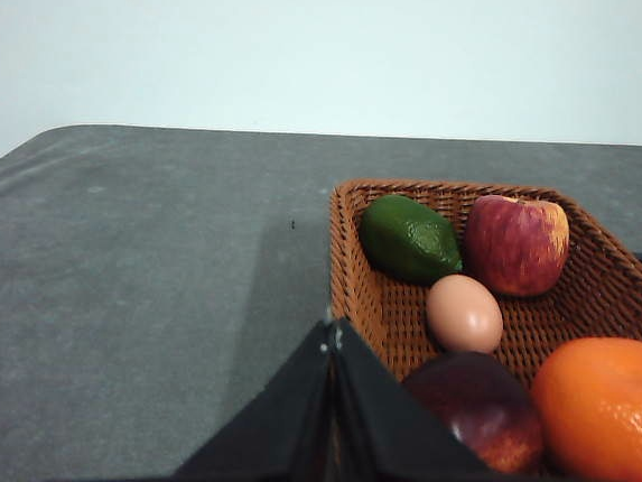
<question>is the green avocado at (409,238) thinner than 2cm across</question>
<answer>No</answer>
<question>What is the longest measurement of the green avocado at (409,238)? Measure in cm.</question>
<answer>My estimate is 8cm.</answer>
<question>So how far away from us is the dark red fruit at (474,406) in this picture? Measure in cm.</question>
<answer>Its depth is about 21cm.</answer>
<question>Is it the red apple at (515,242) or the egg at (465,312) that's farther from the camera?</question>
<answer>The red apple.</answer>
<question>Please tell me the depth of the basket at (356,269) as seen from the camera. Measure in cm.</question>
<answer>The depth is 33cm.</answer>
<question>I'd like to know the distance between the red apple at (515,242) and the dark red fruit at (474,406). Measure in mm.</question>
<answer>About 160mm, straight-line.</answer>
